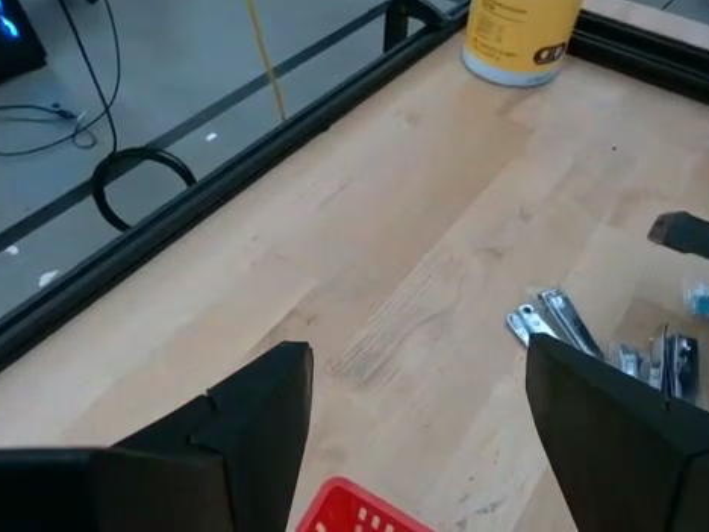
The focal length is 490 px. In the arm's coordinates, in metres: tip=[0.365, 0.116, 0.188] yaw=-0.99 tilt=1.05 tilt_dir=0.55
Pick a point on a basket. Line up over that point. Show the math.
Basket: pixel (346, 510)
Going straight down, the gripper lands at: (379, 511)
Error right in the picture ≈ -0.016 m
Error up in the picture ≈ 0.002 m
Picture right, in the arm's axes = (cos(yaw), sin(yaw)) = (cos(-0.99), sin(-0.99)) = (0.549, -0.836)
Picture up, in the arm's axes = (-sin(yaw), cos(yaw)) = (0.836, 0.549)
Move = error right × picture right + error up × picture up = -0.016 × (0.549, -0.836) + 0.002 × (0.836, 0.549) = (-0.007, 0.014) m
Goal = tip + move = (0.365, 0.116) + (-0.007, 0.014) = (0.358, 0.130) m
Length of the move = √((-0.007)² + 0.014²) = 0.016 m
Lined up before moving (within 0.02 m)? 0.016 < 0.02, so yes
